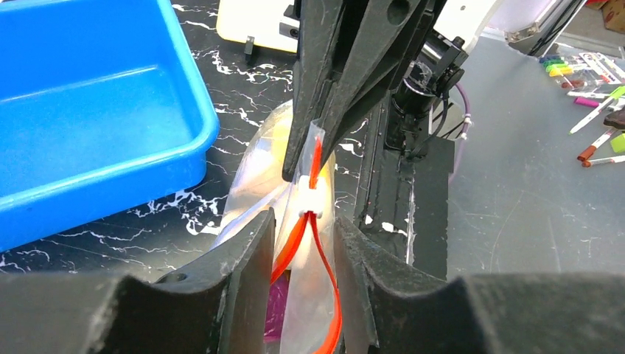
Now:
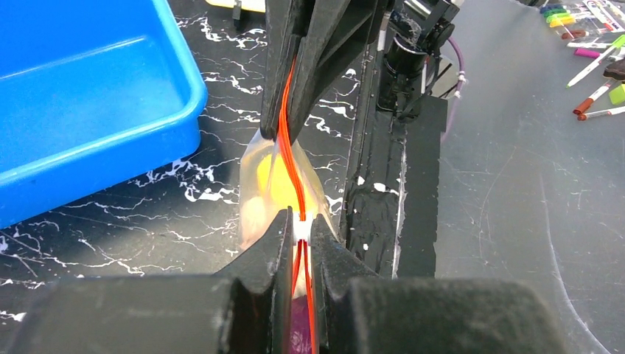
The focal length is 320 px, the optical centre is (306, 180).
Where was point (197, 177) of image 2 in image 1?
[200, 209]
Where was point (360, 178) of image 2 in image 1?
[368, 216]
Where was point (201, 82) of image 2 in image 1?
[214, 115]
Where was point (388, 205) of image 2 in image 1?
[397, 246]
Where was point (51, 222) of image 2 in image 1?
[42, 251]
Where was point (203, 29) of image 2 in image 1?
[214, 62]
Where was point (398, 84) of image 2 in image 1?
[406, 124]
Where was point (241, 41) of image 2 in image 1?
[251, 75]
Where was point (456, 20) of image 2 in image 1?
[464, 65]
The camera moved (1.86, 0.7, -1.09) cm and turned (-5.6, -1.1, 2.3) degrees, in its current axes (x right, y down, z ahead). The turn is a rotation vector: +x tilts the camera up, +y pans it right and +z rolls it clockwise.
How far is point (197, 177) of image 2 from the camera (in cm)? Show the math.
In image 1: (200, 209)
Lens distortion: small
With the camera's turn undone = (200, 209) rotated by (5.6, 1.1, -2.3) degrees = (208, 182)
Disparity in x = 208 - 197 = 11 px
Pixels from centre = 208 - 306 = -98 px
Depth = (focal length · move right - pixels from centre · move ahead) / disparity = (320 · 1.86 - (-98) · (-1.09)) / 11 = (595.2 - 106.82) / 11 = 488.38 / 11 = 44.4 cm
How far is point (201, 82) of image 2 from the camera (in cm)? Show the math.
In image 1: (214, 115)
Lens distortion: small
With the camera's turn undone = (214, 115) rotated by (5.6, 1.1, -2.3) degrees = (215, 86)
Disparity in x = 215 - 201 = 14 px
Pixels from centre = 215 - 306 = -91 px
Depth = (focal length · move right - pixels from centre · move ahead) / disparity = (320 · 1.86 - (-91) · (-1.09)) / 14 = (595.2 - 99.19) / 14 = 496.01 / 14 = 35.4 cm
